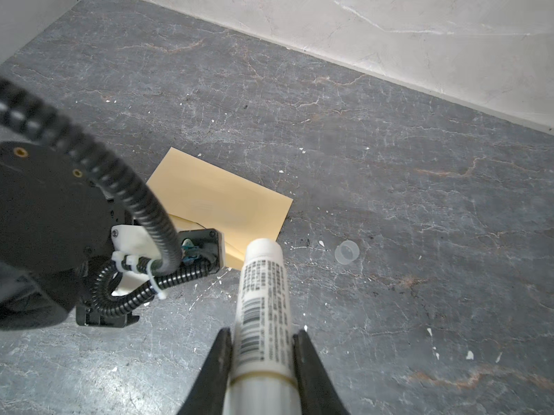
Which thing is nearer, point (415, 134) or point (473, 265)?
point (473, 265)

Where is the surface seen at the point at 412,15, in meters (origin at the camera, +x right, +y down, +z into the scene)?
(0.221, -0.295, 0.395)

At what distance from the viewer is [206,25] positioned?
19.92 inches

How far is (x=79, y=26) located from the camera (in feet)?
1.634

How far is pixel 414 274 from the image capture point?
0.322 m

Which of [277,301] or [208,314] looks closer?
[277,301]

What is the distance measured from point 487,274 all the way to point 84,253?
436 millimetres

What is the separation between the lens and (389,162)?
0.388 meters

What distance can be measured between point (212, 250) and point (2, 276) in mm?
109

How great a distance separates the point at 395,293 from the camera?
31.1cm

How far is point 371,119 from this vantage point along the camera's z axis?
421mm

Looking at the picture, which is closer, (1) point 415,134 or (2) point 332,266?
(2) point 332,266

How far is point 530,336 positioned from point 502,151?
10.38 inches

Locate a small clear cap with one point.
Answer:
(346, 251)

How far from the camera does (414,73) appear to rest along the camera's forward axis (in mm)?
460

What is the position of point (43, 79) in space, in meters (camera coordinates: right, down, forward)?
(-0.460, -0.236, 0.433)

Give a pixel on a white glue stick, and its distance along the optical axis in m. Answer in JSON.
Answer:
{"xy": [264, 287], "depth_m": 0.098}

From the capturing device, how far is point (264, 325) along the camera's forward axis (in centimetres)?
8.2

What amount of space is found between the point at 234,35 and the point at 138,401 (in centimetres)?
60.6
